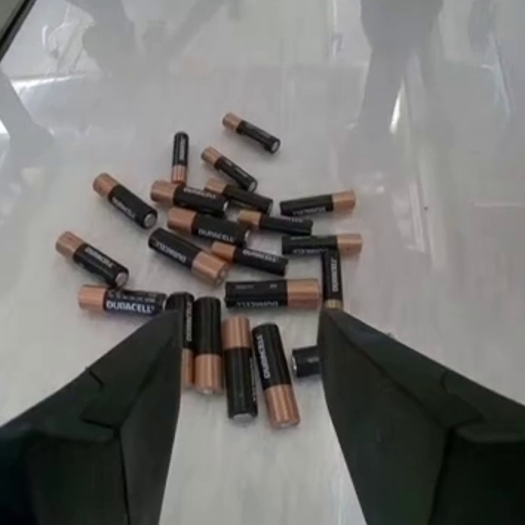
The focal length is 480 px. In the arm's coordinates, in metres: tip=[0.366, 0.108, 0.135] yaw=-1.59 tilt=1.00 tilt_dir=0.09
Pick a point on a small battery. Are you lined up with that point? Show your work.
Small battery: pixel (344, 242)
Going straight down, the gripper lands at: (276, 466)
Gap right in the image ≈ 0.047 m
Gap up in the image ≈ 0.109 m
Image right, in the arm's axes = (cos(yaw), sin(yaw)) = (cos(-1.59), sin(-1.59)) = (-0.019, -1.000)
Image up, in the arm's axes = (-sin(yaw), cos(yaw)) = (1.000, -0.019)
Move = gap right × image right + gap up × image up = 0.047 × (-0.019, -1.000) + 0.109 × (1.000, -0.019) = (0.108, -0.049) m
Goal = tip + move = (0.366, 0.108) + (0.108, -0.049) = (0.474, 0.059) m
Length of the move = √(0.108² + (-0.049)²) = 0.119 m
Lined up (within 0.02 m)? 0.119 ≥ 0.02, so no
